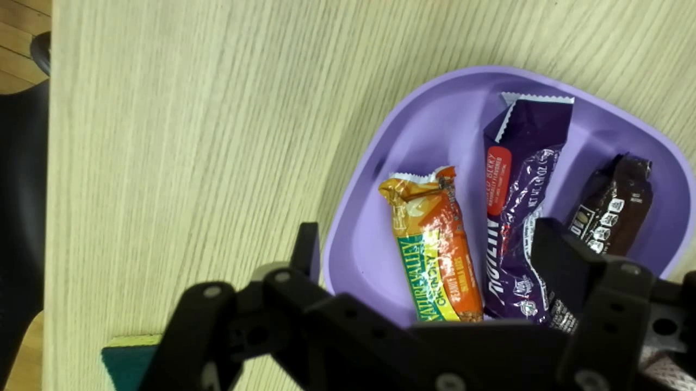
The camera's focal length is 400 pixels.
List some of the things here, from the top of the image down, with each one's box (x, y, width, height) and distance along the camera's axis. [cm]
black chair: [0, 32, 50, 357]; 52.5 cm
purple plate: [323, 66, 373, 260]; 23.1 cm
purple snack bar: [483, 93, 91, 231]; 19.9 cm
brown snack bar: [569, 155, 84, 101]; 21.2 cm

